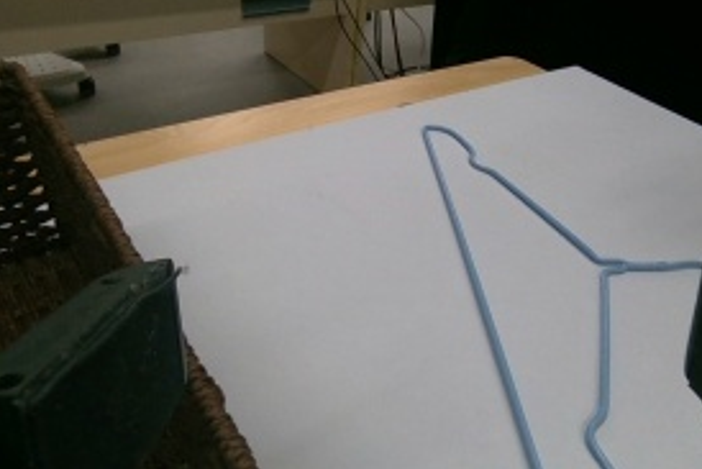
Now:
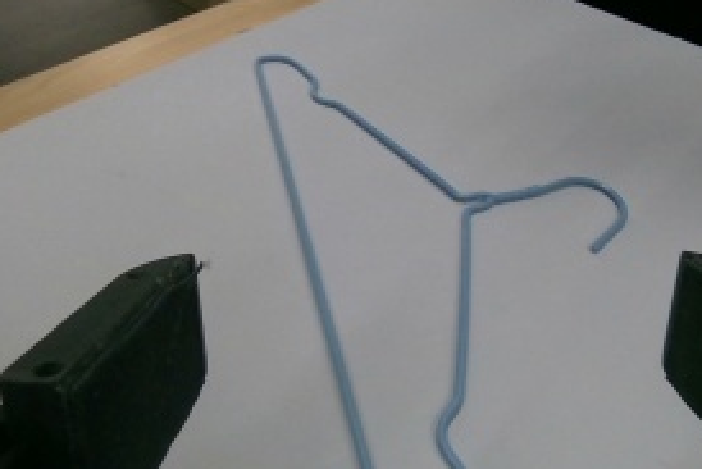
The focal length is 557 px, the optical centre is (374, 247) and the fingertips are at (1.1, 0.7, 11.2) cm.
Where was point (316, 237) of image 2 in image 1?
[479, 270]
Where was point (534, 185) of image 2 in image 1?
[662, 262]
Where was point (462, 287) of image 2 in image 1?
[603, 328]
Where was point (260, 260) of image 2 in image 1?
[434, 280]
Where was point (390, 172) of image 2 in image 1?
[538, 231]
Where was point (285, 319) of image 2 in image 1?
[457, 327]
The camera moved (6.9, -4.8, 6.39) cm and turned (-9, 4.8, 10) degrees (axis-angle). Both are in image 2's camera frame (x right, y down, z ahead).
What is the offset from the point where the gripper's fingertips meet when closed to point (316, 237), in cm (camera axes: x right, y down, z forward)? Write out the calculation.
Match in image 1: (479, 270)
Lens distortion: small
Corrected for the turn = (479, 270) rotated by (9, -4.8, -10) degrees = (427, 168)
Shift in x = 427 - 316 = 111 px
Pixels from centre = 427 - 374 = 53 px
Depth = (focal length * move right - pixels from centre * move ahead) / shift = (557 * 6.9 - 53 * 6.39) / 111 = (3843.3 - 338.67) / 111 = 3504.63 / 111 = 31.6 cm
Right of the camera = (x - centre x) * depth / focal length = (316 - 374) * 31.6 / 557 = -3.3 cm
Down from the camera = (y - centre y) * depth / focal length = (237 - 247) * 31.6 / 557 = -0.6 cm
Offset = (right, down, depth) - fingertips = (-3.3, -0.6, 31.6) - (1.1, 0.7, 11.2) = (-4.4, -1.3, 20.4) cm
Would closing now pinch that exact spot? no
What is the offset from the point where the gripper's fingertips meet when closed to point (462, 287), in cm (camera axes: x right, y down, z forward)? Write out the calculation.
Match in image 1: (603, 328)
Lens distortion: small
Corrected for the turn = (603, 328) rotated by (9, -4.8, -10) degrees = (552, 204)
Shift in x = 552 - 462 = 90 px
Pixels from centre = 552 - 374 = 178 px
Depth = (focal length * move right - pixels from centre * move ahead) / shift = (557 * 6.9 - 178 * 6.39) / 90 = (3843.3 - 1137.42) / 90 = 2705.88 / 90 = 30.1 cm
Right of the camera = (x - centre x) * depth / focal length = (462 - 374) * 30.1 / 557 = 4.8 cm
Down from the camera = (y - centre y) * depth / focal length = (287 - 247) * 30.1 / 557 = 2.2 cm
Offset = (right, down, depth) - fingertips = (4.8, 2.2, 30.1) - (1.1, 0.7, 11.2) = (3.7, 1.5, 18.9) cm
Would closing now pinch that exact spot? no
